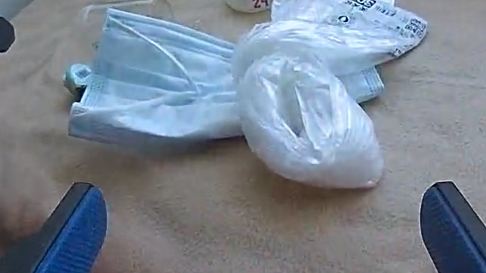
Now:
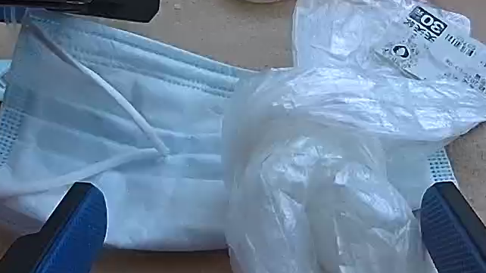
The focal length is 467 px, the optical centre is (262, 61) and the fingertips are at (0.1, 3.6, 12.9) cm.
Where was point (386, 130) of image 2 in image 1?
[323, 45]
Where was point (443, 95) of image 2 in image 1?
[366, 33]
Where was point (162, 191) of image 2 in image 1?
[198, 111]
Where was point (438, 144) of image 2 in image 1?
[367, 62]
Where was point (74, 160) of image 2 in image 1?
[142, 97]
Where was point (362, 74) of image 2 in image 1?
[311, 23]
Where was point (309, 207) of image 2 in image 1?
[282, 91]
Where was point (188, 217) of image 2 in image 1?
[216, 118]
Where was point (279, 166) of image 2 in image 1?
[262, 65]
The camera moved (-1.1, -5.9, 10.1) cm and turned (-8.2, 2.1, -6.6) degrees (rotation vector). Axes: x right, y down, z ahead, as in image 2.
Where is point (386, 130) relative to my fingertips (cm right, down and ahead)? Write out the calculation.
Same point in image 1: (323, 45)
Lens distortion: small
Corrected for the turn = (323, 45) rotated by (8.2, -2.1, 6.6) degrees = (312, -16)
Parallax in y = -16 − 130 = -146 px
Pixels from centre = -16 − 61 = -77 px
Depth = (focal length × move down − pixels from centre × move ahead) ÷ parallax = (467 × (-5.9) − (-77) × 10.1) ÷ (-146) = (-2755.3 − (-777.7)) ÷ (-146) = -1977.6 ÷ (-146) = 13.5 cm
Right of the camera = (x − centre x) × depth ÷ focal length = (386 − 262) × 13.5 ÷ 467 = 3.6 cm
Down from the camera = (y − centre y) × depth ÷ focal length = (130 − 61) × 13.5 ÷ 467 = 2.0 cm
Offset = (right, down, depth) − fingertips = (3.6, 2.0, 13.5) − (0.1, 3.6, 12.9) = (3.5, -1.6, 0.6) cm
Between the fingers? maybe
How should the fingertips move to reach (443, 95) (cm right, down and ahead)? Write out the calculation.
Same point in image 1: (366, 33)
Lens distortion: significant, but it mostly cancels in the depth
Corrected for the turn = (366, 33) rotated by (8.2, -2.1, 6.6) degrees = (356, -23)
Parallax in y = -23 − 95 = -118 px
Pixels from centre = -23 − 61 = -84 px
Depth = (focal length × move down − pixels from centre × move ahead) ÷ parallax = (467 × (-5.9) − (-84) × 10.1) ÷ (-118) = (-2755.3 − (-848.4)) ÷ (-118) = -1906.9 ÷ (-118) = 16.2 cm
Right of the camera ≈ 6.6 cm
Down from the camera ≈ 1.3 cm
Offset = (right, down, depth) − fingertips = (6.6, 1.3, 16.2) − (0.1, 3.6, 12.9) = (6.5, -2.3, 3.3) cm
Between the fingers? no
